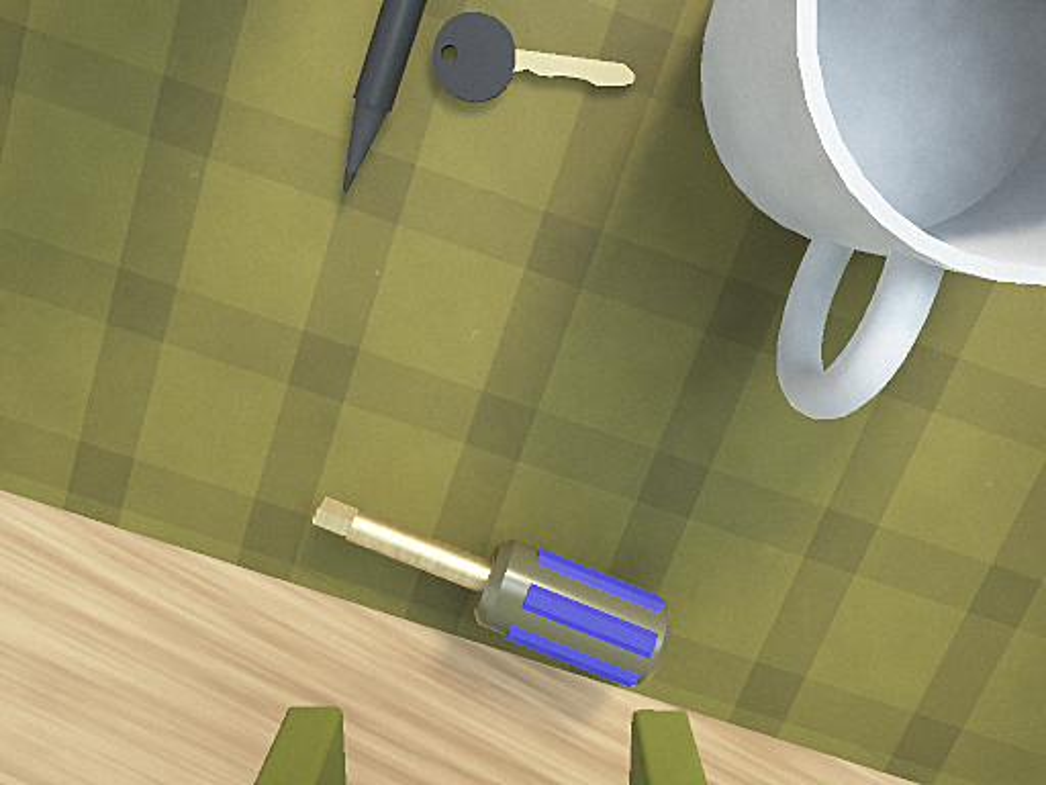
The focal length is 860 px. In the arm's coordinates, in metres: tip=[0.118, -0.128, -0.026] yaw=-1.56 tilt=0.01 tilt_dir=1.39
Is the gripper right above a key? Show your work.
Key: at (501, 60)
Where the gripper would land: (499, 617)
Offset right in the picture ~ -0.001 m
Offset up in the picture ~ 0.138 m
Picture right, in the arm's axes = (cos(yaw), sin(yaw)) = (cos(-1.56), sin(-1.56)) = (0.011, -1.000)
Picture up, in the arm's axes = (-sin(yaw), cos(yaw)) = (1.000, 0.011)
Move = offset right * picture right + offset up * picture up = -0.001 * (0.011, -1.000) + 0.138 * (1.000, 0.011) = (0.138, 0.003) m
New position = tip + move = (0.118, -0.128) + (0.138, 0.003) = (0.256, -0.125) m
Length of the move = sqrt(0.138**2 + 0.003**2) = 0.138 m
Lined up (within 0.02 m)? 0.138 >= 0.02, so no
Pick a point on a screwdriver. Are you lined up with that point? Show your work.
Screwdriver: at (532, 595)
Where the gripper would land: (499, 617)
Offset right in the picture ~ 0.008 m
Offset up in the picture ~ 0.007 m
Picture right, in the arm's axes = (cos(yaw), sin(yaw)) = (cos(-1.56), sin(-1.56)) = (0.011, -1.000)
Picture up, in the arm's axes = (-sin(yaw), cos(yaw)) = (1.000, 0.011)
Move = offset right * picture right + offset up * picture up = 0.008 * (0.011, -1.000) + 0.007 * (1.000, 0.011) = (0.007, -0.008) m
New position = tip + move = (0.118, -0.128) + (0.007, -0.008) = (0.125, -0.136) m
Length of the move = sqrt(0.007**2 + (-0.008)**2) = 0.011 m
Lined up (within 0.02 m)? 0.011 < 0.02, so yes
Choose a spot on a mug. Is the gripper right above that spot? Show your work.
Mug: at (910, 131)
Where the gripper would land: (499, 617)
Offset right in the picture ~ 0.099 m
Offset up in the picture ~ 0.122 m
Picture right, in the arm's axes = (cos(yaw), sin(yaw)) = (cos(-1.56), sin(-1.56)) = (0.011, -1.000)
Picture up, in the arm's axes = (-sin(yaw), cos(yaw)) = (1.000, 0.011)
Move = offset right * picture right + offset up * picture up = 0.099 * (0.011, -1.000) + 0.122 * (1.000, 0.011) = (0.123, -0.098) m
New position = tip + move = (0.118, -0.128) + (0.123, -0.098) = (0.241, -0.226) m
Length of the move = sqrt(0.123**2 + (-0.098)**2) = 0.157 m
Lined up (within 0.02 m)? 0.157 >= 0.02, so no
